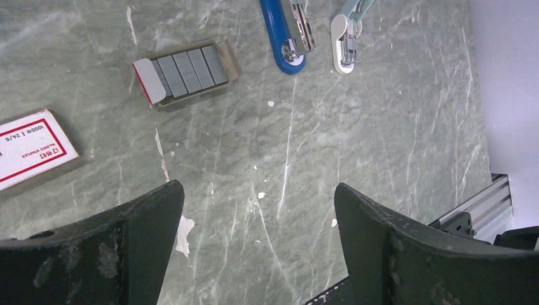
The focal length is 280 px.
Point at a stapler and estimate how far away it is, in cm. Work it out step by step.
Pixel: (285, 17)
Edges: (270, 39), (310, 28)
Size in pixels = sqrt((310 - 270)^2 + (39 - 28)^2) = 41 px
Actual size: about 4.3 cm
Distance = focal length * actual size / size in pixels = 280 * 4.3 / 41 = 29.4 cm
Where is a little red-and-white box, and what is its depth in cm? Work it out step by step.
Pixel: (36, 147)
Edges: (16, 119), (39, 172)
Size in pixels = sqrt((39 - 16)^2 + (172 - 119)^2) = 58 px
Actual size: about 3.6 cm
Distance = focal length * actual size / size in pixels = 280 * 3.6 / 58 = 17.4 cm
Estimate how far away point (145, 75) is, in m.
0.211
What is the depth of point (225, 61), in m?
0.253
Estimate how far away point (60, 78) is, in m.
0.197
